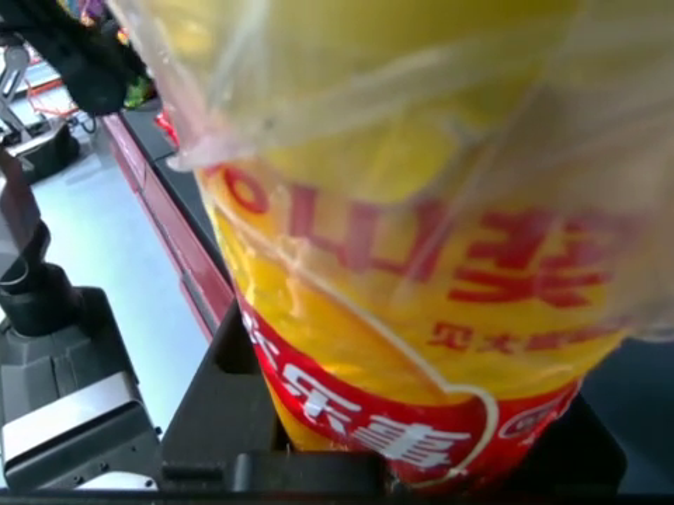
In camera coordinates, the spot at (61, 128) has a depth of 286 centimetres.
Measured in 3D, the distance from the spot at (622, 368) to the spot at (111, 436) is 46 centimetres.
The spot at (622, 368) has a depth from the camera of 28 centimetres.
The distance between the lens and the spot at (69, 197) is 257 centimetres.
